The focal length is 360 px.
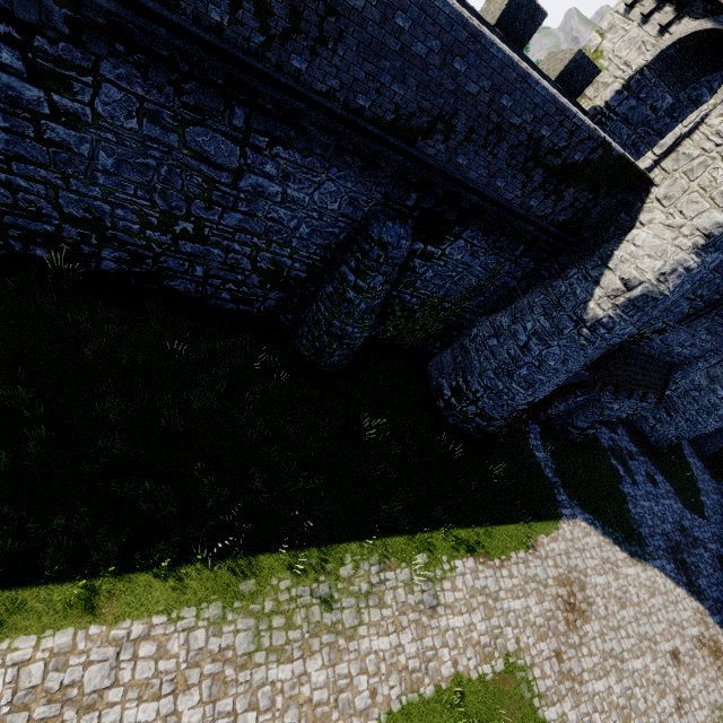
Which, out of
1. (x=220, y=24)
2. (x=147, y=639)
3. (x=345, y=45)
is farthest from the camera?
(x=147, y=639)

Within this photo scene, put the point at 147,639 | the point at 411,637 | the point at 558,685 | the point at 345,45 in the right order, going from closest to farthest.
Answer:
the point at 345,45 < the point at 147,639 < the point at 411,637 < the point at 558,685

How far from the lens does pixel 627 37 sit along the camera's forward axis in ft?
40.5

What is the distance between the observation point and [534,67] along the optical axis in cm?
1139

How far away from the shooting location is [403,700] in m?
9.21

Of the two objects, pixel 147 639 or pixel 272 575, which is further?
pixel 272 575

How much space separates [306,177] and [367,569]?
11166mm

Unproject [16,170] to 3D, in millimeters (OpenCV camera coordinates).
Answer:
(-8010, -4444, 8391)

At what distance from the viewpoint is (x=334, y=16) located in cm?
664

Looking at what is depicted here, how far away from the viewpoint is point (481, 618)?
11.5 meters

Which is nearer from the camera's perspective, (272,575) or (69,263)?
(272,575)

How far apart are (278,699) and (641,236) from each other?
15476mm

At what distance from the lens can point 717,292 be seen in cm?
1186

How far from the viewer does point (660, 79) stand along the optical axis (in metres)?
12.1

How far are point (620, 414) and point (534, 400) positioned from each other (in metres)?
8.18

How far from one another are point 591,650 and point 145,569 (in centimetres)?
1511

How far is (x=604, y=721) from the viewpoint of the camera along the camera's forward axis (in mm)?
11750

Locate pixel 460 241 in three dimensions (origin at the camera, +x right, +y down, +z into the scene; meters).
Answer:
(3.38, -4.11, 12.36)

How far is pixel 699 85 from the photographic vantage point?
14.1 meters

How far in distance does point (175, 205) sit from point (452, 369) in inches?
474

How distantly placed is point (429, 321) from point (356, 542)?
364 inches

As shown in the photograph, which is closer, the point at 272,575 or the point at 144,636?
the point at 144,636

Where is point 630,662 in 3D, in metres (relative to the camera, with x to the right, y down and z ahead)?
(10.15, 11.34, 13.62)
